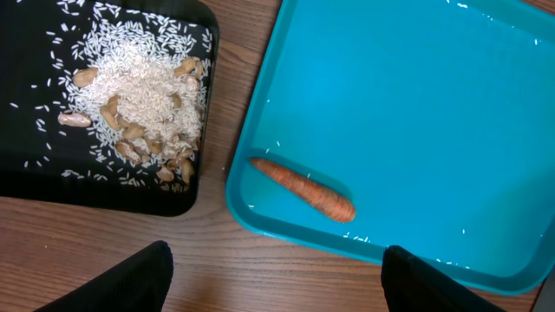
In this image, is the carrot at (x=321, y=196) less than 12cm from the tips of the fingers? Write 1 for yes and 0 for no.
0
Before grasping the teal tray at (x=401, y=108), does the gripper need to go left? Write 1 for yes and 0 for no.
0
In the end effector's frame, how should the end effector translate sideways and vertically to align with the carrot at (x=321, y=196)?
It's 4.4cm right and 8.8cm down.
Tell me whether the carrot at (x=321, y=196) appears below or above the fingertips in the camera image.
The carrot at (x=321, y=196) appears above the fingertips in the camera image.
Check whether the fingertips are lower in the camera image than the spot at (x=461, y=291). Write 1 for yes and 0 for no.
0.
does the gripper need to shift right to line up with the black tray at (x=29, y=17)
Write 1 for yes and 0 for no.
0
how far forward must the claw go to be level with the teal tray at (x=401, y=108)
About 21.8cm along the axis.
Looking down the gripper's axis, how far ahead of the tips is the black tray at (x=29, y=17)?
The black tray at (x=29, y=17): 20.1cm.
